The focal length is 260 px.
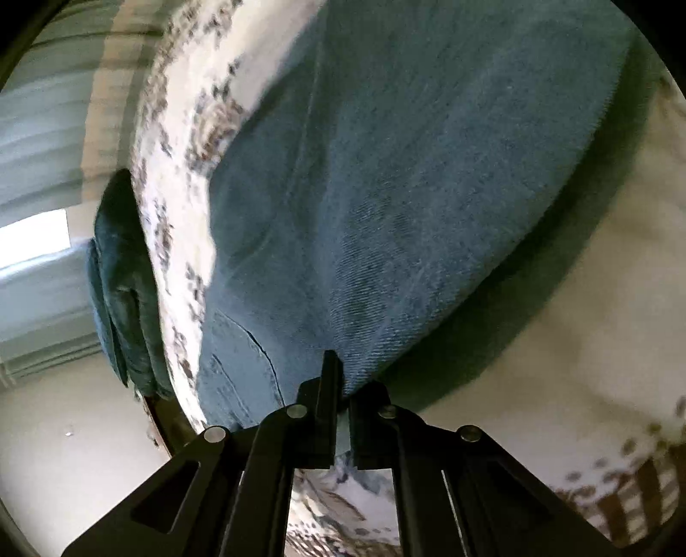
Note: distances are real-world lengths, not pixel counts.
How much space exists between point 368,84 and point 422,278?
114mm

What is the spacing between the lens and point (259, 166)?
0.19 meters

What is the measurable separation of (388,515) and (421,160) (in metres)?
0.32

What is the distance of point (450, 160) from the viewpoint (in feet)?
0.32

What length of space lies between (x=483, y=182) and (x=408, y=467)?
0.10 metres

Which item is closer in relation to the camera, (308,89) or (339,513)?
(308,89)

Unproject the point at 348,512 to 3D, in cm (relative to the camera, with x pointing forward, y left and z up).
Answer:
(26.1, -1.0, -29.5)

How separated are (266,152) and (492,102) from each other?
0.549ft

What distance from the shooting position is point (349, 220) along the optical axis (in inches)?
5.14

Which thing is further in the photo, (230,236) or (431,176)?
(230,236)

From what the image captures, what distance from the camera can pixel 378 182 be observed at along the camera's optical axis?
0.398ft

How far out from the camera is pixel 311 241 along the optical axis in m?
0.16

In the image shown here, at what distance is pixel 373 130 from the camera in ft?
0.40

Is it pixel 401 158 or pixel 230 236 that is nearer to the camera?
pixel 401 158

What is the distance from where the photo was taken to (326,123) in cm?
14.1

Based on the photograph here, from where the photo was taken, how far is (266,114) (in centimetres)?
18.1

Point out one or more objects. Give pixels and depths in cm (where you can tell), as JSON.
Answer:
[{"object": "bedspread", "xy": [180, 206]}, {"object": "jeans", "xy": [407, 193], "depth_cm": 11.1}]

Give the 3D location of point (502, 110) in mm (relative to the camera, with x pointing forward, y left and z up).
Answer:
(75, -67, 74)
